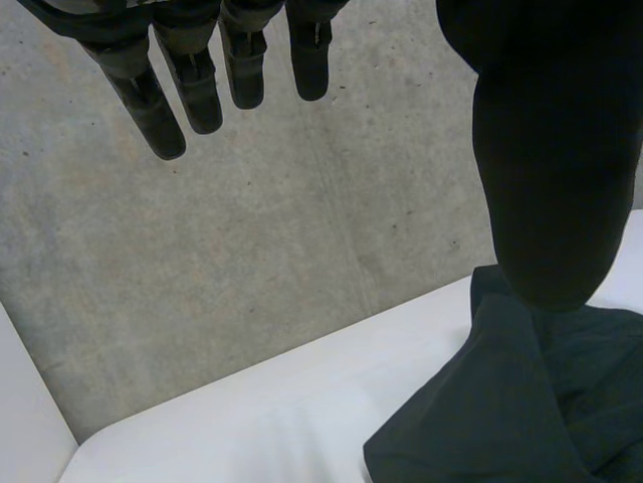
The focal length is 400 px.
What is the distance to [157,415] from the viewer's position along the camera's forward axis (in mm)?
670

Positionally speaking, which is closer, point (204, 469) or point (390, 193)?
point (204, 469)

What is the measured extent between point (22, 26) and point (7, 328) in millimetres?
458

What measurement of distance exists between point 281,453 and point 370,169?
0.488 metres

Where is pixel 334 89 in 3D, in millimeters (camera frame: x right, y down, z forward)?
(20, -275, 694)

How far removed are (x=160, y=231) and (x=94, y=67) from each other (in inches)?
10.66

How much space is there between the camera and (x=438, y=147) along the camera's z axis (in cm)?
75.6

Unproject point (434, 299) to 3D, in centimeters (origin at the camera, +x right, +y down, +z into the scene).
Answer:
(21.8, 10.6, 76.5)

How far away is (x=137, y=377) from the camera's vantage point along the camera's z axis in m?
0.690

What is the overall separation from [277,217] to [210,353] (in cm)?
27.5

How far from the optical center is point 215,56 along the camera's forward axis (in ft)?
2.101

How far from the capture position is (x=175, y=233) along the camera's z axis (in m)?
0.669

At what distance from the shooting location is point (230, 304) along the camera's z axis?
2.324 ft

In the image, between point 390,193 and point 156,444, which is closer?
point 156,444

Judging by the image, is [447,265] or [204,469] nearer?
[204,469]

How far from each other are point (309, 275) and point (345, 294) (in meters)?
0.080

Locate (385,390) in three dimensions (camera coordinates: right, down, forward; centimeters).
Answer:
(9.0, 21.0, 56.6)

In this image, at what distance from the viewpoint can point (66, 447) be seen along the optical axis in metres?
0.634

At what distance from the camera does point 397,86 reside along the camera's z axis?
0.719 meters

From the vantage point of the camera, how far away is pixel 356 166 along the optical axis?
72.5cm

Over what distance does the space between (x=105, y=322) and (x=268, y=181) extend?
0.366m
